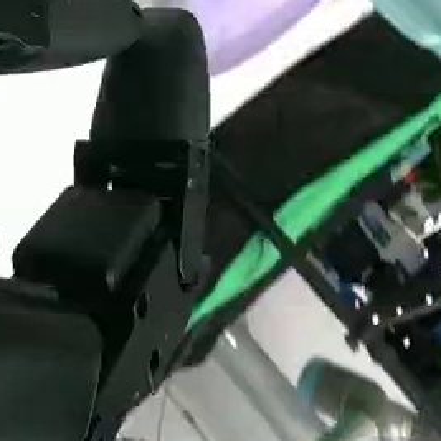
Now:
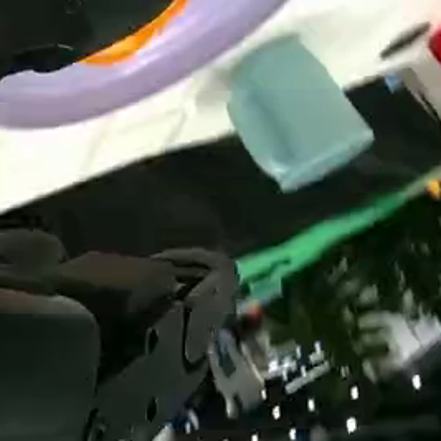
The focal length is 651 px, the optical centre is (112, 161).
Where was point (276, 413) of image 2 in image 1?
out of view
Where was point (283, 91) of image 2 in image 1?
out of view
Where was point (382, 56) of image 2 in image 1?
out of view
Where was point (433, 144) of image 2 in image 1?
out of view
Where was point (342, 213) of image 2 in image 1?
out of view
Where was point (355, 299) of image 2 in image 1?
out of view
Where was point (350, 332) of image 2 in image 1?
out of view
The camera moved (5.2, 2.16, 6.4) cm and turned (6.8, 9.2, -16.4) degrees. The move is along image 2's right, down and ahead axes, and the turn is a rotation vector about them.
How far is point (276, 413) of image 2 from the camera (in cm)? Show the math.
Same point in image 1: out of view, so can't triangulate
Depth by eye ≈ 450.3 cm
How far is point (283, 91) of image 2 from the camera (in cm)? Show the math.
Same point in image 1: out of view, so can't triangulate
Depth by eye ≈ 46.3 cm
